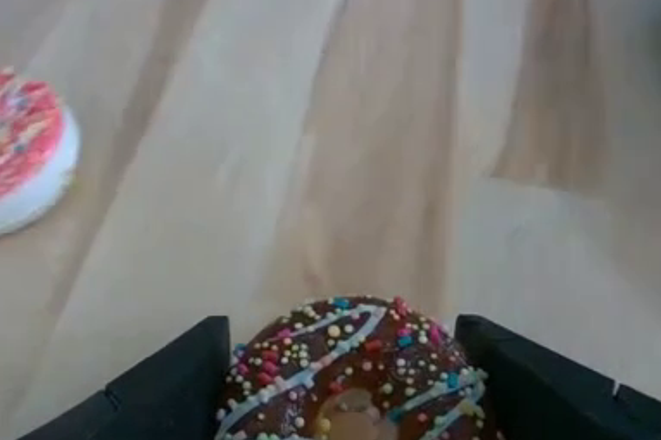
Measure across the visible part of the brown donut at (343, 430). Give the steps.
Physical span ≈ 4.2 cm
Endpoints: (218, 430), (496, 430)
Span in pixels = 496 − 218 = 278 px
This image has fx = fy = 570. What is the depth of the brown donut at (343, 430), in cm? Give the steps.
Distance = focal length × physical span / span in pixels = 570 × 4.2 / 278 = 8.6 cm
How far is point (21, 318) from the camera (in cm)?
12.9
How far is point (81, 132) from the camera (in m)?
0.161
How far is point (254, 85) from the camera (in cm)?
17.2
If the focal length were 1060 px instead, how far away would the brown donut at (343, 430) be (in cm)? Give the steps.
Distance = focal length × physical span / span in pixels = 1060 × 4.2 / 278 = 16.0 cm
